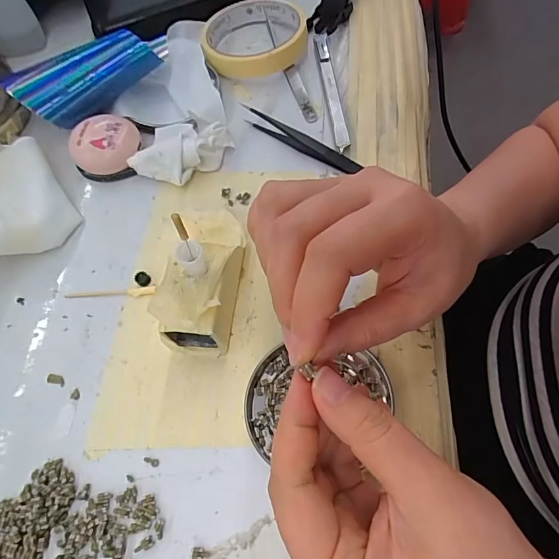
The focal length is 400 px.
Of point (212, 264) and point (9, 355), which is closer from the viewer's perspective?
point (212, 264)

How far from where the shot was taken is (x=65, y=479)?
21.6 centimetres

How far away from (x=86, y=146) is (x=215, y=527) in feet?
0.862

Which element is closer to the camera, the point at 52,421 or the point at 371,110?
the point at 52,421

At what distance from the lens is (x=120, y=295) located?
10.63 inches

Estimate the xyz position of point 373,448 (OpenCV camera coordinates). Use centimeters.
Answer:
(3.3, 5.9, 13.1)

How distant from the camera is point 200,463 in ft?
0.701

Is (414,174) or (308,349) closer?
(308,349)

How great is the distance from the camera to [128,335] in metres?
0.256

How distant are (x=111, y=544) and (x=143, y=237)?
0.186m

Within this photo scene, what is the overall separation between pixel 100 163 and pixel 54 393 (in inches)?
6.35

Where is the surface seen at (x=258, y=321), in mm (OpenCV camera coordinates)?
(-11, 27, 250)

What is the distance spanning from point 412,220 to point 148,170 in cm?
22.0

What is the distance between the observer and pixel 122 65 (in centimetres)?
32.0

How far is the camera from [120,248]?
0.290 meters

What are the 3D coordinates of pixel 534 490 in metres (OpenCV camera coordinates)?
(0.196, 0.162, 0.270)

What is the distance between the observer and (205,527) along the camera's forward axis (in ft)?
0.650

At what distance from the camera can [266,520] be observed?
19.5 centimetres

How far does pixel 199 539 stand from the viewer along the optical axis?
19.5 cm

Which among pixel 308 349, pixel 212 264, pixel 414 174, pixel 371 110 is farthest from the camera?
pixel 371 110

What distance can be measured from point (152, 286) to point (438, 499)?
0.209 metres

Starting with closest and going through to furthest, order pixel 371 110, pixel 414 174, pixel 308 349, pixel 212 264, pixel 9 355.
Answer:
1. pixel 308 349
2. pixel 212 264
3. pixel 9 355
4. pixel 414 174
5. pixel 371 110

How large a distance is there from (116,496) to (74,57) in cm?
29.7
